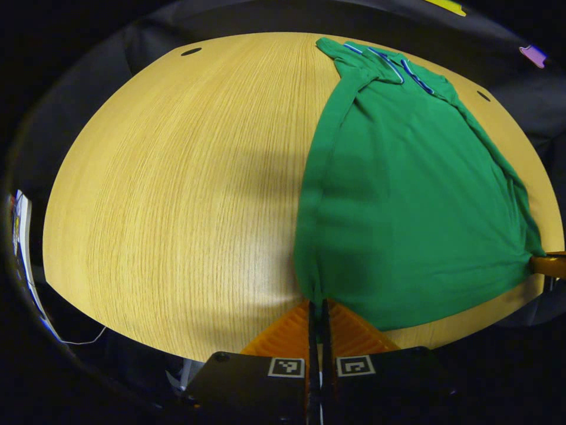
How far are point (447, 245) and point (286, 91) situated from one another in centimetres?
24.1

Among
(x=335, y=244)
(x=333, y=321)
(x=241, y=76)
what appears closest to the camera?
(x=333, y=321)

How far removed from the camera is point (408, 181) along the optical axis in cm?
13.4

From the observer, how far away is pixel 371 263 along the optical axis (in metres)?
0.120

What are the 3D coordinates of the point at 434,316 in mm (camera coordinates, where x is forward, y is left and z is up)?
(101, -131, -107)

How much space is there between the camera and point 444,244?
0.381 ft

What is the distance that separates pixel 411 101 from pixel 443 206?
0.556 feet

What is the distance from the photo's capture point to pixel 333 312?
0.097m

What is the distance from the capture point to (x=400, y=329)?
105 millimetres

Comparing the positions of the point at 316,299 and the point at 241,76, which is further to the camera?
the point at 241,76

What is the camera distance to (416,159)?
0.452 ft

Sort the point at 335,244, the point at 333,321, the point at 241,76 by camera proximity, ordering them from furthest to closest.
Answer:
1. the point at 241,76
2. the point at 335,244
3. the point at 333,321

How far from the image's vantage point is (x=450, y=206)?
0.124 meters

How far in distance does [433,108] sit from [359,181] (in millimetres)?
210

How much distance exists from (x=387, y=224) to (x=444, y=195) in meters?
0.077

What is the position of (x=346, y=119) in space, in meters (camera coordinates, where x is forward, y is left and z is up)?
(0.157, -0.060, 0.104)

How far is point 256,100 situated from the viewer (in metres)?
0.165

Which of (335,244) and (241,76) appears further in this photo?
(241,76)

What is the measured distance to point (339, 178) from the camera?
137 millimetres

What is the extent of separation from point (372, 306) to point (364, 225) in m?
0.070

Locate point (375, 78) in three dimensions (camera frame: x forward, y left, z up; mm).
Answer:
(178, -122, 219)

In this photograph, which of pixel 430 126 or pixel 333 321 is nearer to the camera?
pixel 333 321

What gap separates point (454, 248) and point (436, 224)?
0.035 meters
